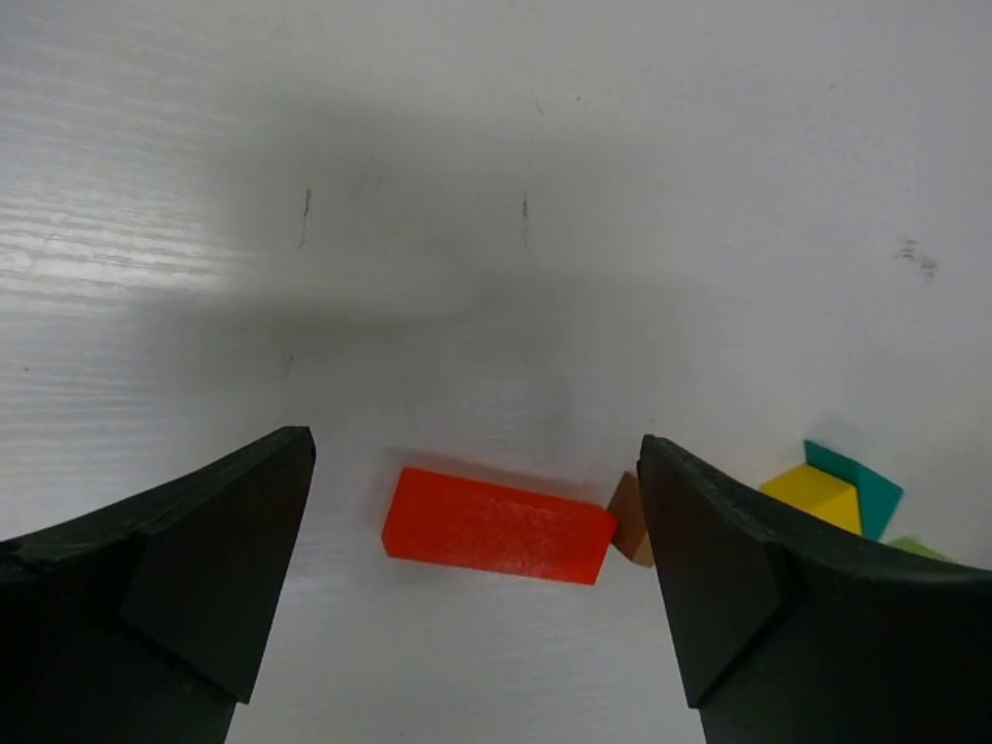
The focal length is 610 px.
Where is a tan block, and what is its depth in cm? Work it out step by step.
Location: (631, 541)
Endpoints: (619, 484), (635, 563)
Apparent span = √((635 - 619)² + (563 - 484)²) = 81 px
Physical span ≈ 2.8 cm
Distance = focal length × physical span / apparent span = 610 × 2.8 / 81 = 21.1 cm
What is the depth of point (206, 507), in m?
0.097
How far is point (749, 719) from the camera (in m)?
0.084
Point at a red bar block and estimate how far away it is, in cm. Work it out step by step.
Location: (445, 520)
Endpoints: (491, 569), (507, 487)
Apparent span = √((507 - 491)² + (569 - 487)²) = 84 px
Physical span ≈ 2.6 cm
Distance = focal length × physical span / apparent span = 610 × 2.6 / 84 = 18.9 cm
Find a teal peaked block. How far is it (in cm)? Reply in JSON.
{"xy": [879, 495], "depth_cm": 23.4}
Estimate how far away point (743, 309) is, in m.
0.222
